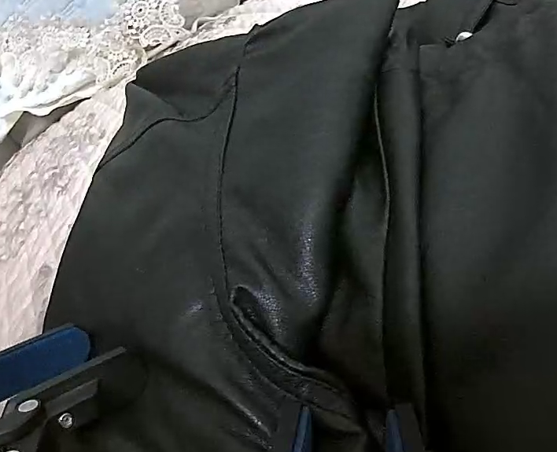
Please give distance of the spot at (414, 141) from the spot at (360, 104). I need it in centimetres. Leave out the unit.

2.3

Please give distance of the spot at (350, 357) from the spot at (446, 218). I need it in centimetres. Leave out the unit.

4.5

Please give distance of the spot at (400, 119) from the spot at (157, 305). I need it in centimetres. Leave out the unit.

10.2

what is distance of the spot at (446, 218) to the camera
I need it in centimetres. Leave out the unit.

12.3

Tell me if the spot at (197, 14) is beyond 120 centimetres from the camera. Reply YES or NO.

NO

